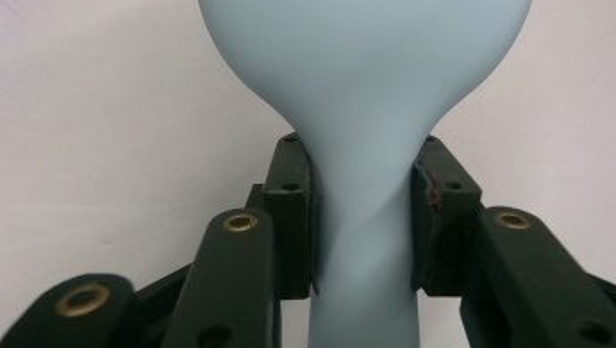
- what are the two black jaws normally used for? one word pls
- Gripping
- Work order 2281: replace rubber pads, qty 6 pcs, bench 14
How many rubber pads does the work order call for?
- It calls for 6 pcs.
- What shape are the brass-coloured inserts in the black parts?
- round, like rings
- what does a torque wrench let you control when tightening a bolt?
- how much torque is applied
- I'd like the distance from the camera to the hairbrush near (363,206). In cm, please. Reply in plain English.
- Roughly 8.8 centimeters from the viewpoint.
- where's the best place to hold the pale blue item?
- around its narrow part
